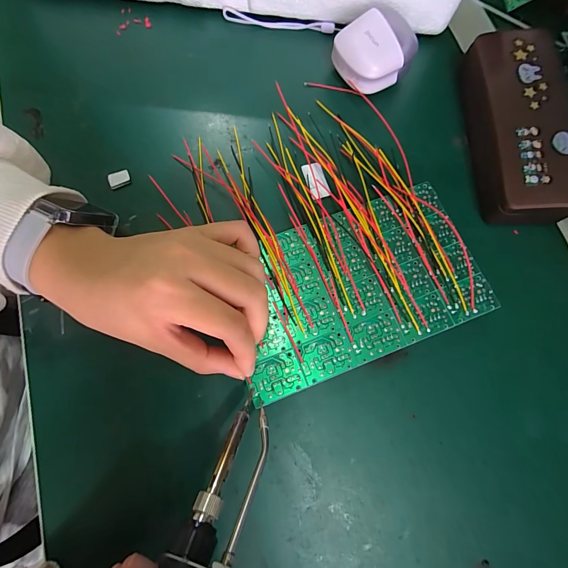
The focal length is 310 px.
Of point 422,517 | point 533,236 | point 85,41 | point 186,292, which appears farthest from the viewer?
point 85,41

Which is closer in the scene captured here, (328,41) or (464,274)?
(464,274)

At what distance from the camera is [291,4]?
263mm

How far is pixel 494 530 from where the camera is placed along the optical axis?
7.47 inches

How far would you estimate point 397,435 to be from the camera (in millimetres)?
203

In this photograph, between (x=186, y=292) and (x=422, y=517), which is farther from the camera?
(x=422, y=517)

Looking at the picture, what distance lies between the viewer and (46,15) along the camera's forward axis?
0.282m

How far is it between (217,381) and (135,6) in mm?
334

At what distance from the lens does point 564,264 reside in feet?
0.769

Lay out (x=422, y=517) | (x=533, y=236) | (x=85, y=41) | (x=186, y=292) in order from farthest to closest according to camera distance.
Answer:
1. (x=85, y=41)
2. (x=533, y=236)
3. (x=422, y=517)
4. (x=186, y=292)

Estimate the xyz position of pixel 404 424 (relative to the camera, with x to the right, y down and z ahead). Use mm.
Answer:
(78, 92, 205)

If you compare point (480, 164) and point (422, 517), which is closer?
point (422, 517)

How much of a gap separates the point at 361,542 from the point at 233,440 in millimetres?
104

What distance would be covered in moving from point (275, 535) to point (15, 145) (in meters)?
0.291

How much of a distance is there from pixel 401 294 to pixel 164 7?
0.323m

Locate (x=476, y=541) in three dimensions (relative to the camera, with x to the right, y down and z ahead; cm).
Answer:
(11.6, 15.5, 18.9)

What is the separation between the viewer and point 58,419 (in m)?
0.201

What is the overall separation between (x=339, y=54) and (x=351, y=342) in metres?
0.226

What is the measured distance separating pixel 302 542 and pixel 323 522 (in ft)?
0.053

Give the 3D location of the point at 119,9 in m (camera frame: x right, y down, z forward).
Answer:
(-0.147, -0.244, 0.279)

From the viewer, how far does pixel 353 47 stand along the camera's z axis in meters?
0.243

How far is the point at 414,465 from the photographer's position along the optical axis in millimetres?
199

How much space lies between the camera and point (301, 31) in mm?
283
